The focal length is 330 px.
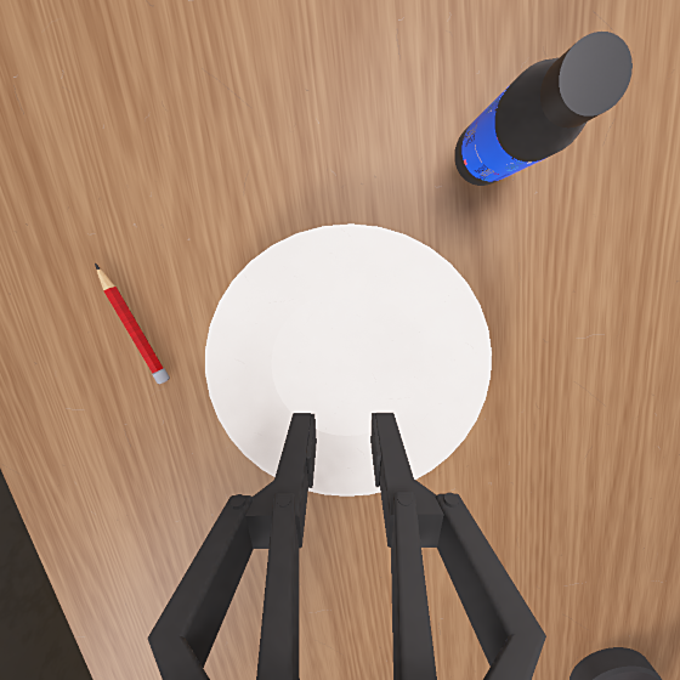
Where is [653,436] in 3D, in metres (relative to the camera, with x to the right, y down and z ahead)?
(0.283, 0.087, 0.295)

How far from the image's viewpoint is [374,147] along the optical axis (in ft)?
0.772

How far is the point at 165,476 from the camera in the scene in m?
0.301

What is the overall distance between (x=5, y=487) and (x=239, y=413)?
470 millimetres

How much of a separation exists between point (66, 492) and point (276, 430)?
0.212 metres

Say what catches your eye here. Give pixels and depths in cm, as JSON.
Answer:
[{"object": "plate", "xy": [349, 352], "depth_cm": 26.9}, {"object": "pencil", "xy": [132, 328], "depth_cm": 25.7}, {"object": "bottle", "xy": [544, 108], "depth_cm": 14.8}]

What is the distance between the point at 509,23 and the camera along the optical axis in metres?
0.218

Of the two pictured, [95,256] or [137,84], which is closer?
[137,84]

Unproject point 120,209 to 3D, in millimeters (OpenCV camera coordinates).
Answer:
(-164, -97, 244)

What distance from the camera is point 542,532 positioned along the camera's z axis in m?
0.319

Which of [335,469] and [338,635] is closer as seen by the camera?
[335,469]

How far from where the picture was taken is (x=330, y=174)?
240 mm

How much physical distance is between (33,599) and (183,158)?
0.670m

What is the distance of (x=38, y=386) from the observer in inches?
10.95

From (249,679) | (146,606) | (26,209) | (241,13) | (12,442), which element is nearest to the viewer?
(241,13)

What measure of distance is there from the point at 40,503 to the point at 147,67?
1.244 ft

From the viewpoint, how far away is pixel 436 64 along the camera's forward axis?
223 mm

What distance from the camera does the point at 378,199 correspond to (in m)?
0.244
